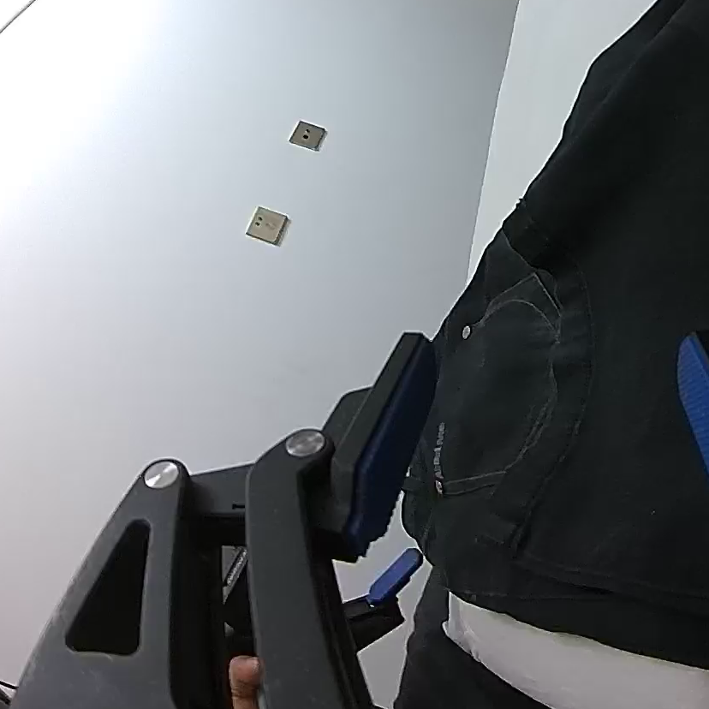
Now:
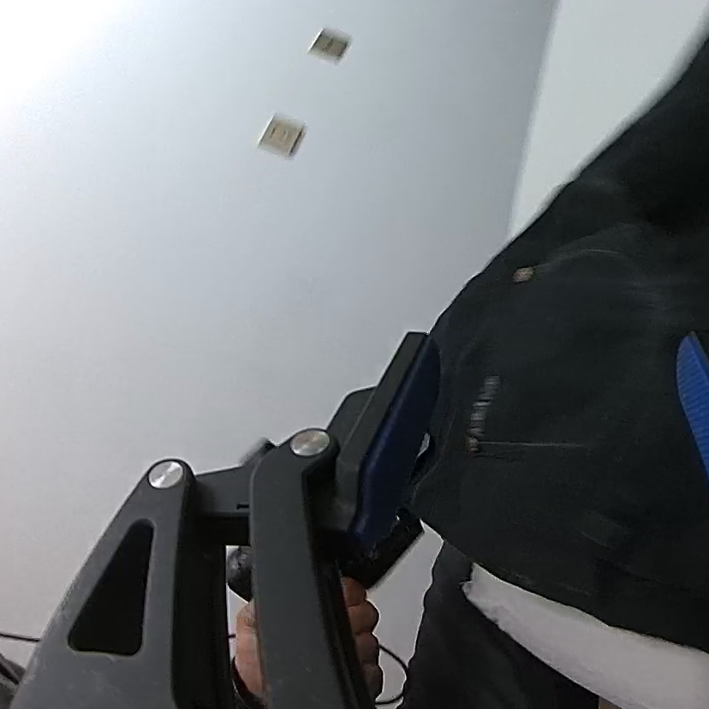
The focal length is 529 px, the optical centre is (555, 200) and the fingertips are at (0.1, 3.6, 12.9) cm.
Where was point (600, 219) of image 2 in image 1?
[514, 274]
